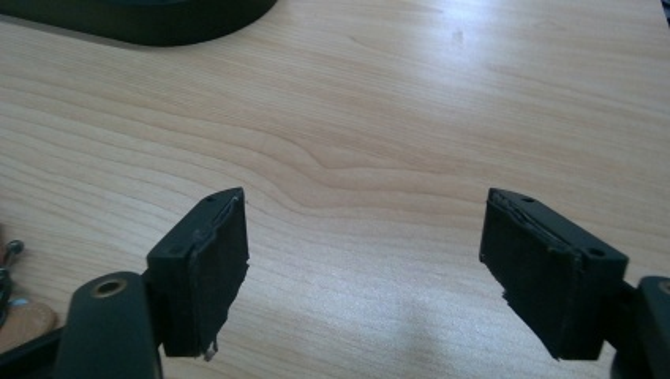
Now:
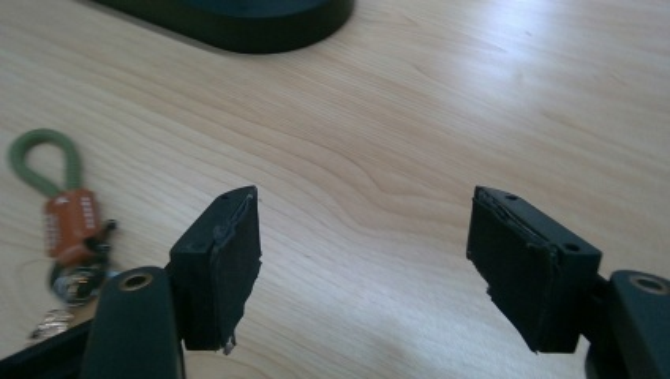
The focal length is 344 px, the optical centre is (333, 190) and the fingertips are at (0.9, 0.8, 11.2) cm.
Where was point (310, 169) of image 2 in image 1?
[245, 156]
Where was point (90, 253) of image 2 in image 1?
out of view
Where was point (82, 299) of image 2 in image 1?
out of view
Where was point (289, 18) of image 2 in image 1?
[208, 1]
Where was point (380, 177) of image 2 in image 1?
[321, 153]
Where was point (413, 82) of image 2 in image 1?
[349, 53]
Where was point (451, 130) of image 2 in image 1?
[393, 95]
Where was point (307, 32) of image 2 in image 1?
[232, 16]
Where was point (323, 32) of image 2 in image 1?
[250, 15]
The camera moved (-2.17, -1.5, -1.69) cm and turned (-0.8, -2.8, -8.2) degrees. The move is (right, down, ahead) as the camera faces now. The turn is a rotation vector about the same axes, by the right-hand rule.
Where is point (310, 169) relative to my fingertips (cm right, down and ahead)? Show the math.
Match in image 1: (245, 156)
Lens distortion: small
Without the rotation = (245, 156) rotated by (0.8, 2.8, 8.2) degrees = (269, 141)
Parallax in x = 269 - 310 = -41 px
Pixels from centre = 269 - 333 = -64 px
Depth = (focal length * move right - pixels from centre * move ahead) / parallax = (344 * (-2.17) - (-64) * (-1.69)) / (-41) = (-746.48 - 108.16) / (-41) = -854.64 / (-41) = 20.8 cm
Right of the camera = (x - centre x) * depth / focal length = (310 - 333) * 20.8 / 344 = -1.4 cm
Down from the camera = (y - centre y) * depth / focal length = (169 - 190) * 20.8 / 344 = -1.3 cm
Offset = (right, down, depth) - fingertips = (-1.4, -1.3, 20.8) - (0.9, 0.8, 11.2) = (-2.3, -2.1, 9.6) cm
Between the fingers? no
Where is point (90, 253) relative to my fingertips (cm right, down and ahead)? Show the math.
Match in image 1: out of view, so can't triangulate
Depth by eye: about 16.3 cm
Right of the camera = (x - centre x) * depth / focal length = (90 - 333) * 16.3 / 344 = -11.5 cm
Down from the camera = (y - centre y) * depth / focal length = (253 - 190) * 16.3 / 344 = 3.0 cm
Offset = (right, down, depth) - fingertips = (-11.5, 3.0, 16.3) - (0.9, 0.8, 11.2) = (-12.4, 2.2, 5.1) cm
Between the fingers? no
